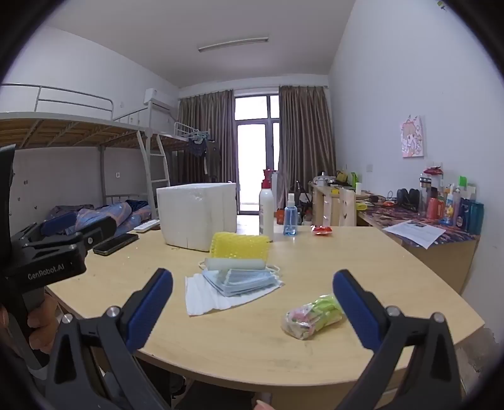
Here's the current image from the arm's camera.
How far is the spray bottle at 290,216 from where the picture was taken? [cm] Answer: About 57.7 cm from the camera.
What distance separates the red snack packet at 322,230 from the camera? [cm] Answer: Around 56.4 cm.
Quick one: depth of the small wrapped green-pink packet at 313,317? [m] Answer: I'd say 0.198 m.
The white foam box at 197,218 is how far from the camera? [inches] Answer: Roughly 17.8 in from the viewpoint.
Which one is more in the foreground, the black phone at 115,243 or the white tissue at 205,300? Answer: the white tissue
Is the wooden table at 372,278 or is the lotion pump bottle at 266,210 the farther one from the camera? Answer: The lotion pump bottle sits farther back.
